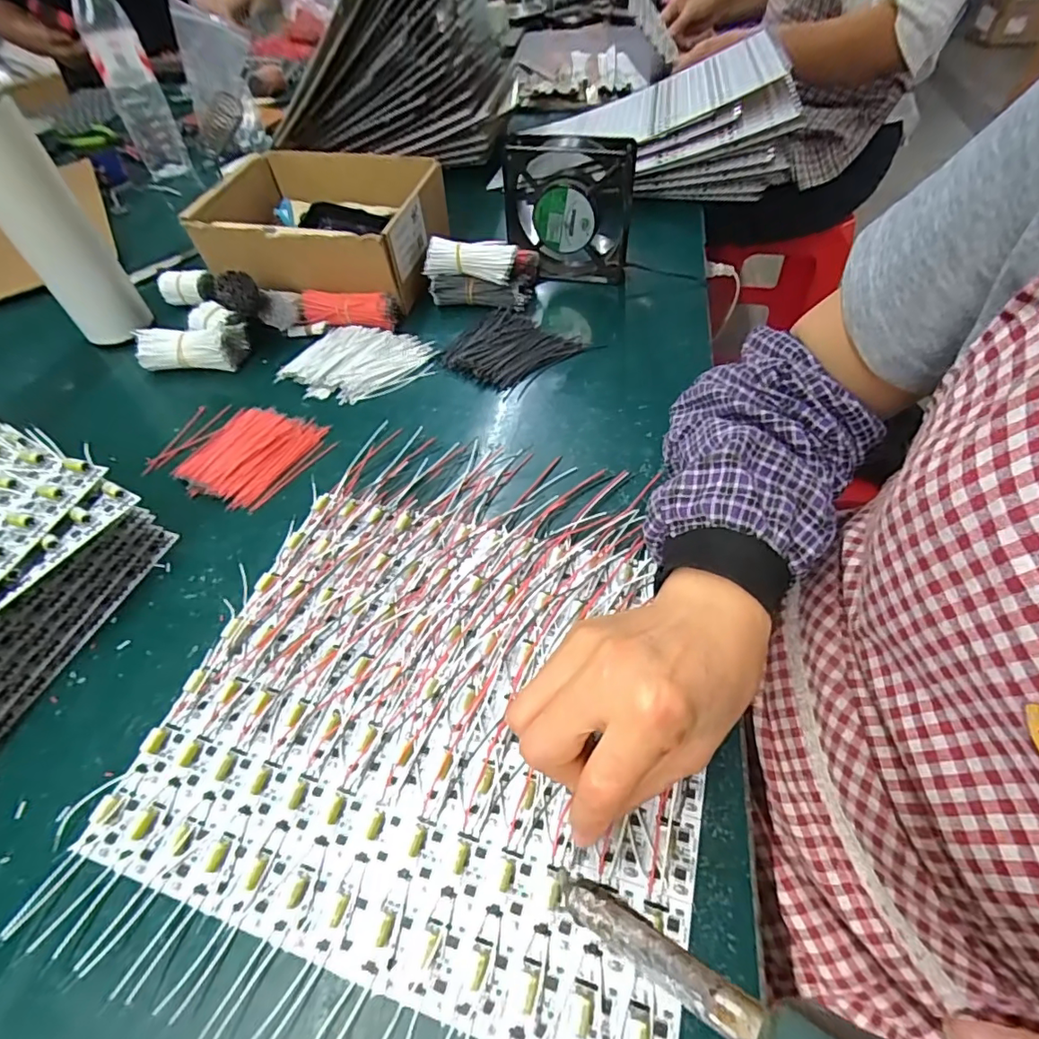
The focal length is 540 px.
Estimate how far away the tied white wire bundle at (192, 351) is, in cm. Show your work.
Opposite edges: (135, 352), (250, 347)
Physical size ≈ 10.9 cm
Size in the image = √((250 − 135)² + (352 − 347)²) = 115 px
Distance = focal length × physical size ÷ size in the image = 540 × 10.9 ÷ 115 = 51.2 cm
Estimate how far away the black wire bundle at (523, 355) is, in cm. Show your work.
Opposite edges: (440, 363), (587, 346)
Physical size ≈ 13.8 cm
Size in the image = √((587 − 440)² + (363 − 346)²) = 148 px
Distance = focal length × physical size ÷ size in the image = 540 × 13.8 ÷ 148 = 50.4 cm
